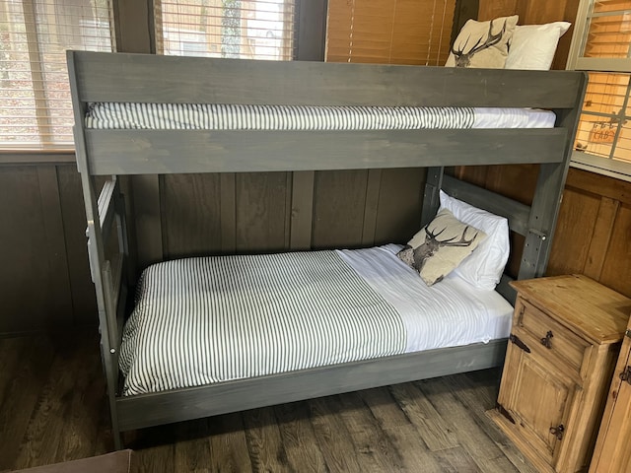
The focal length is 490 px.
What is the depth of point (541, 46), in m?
2.113
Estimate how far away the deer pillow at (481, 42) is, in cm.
230.1
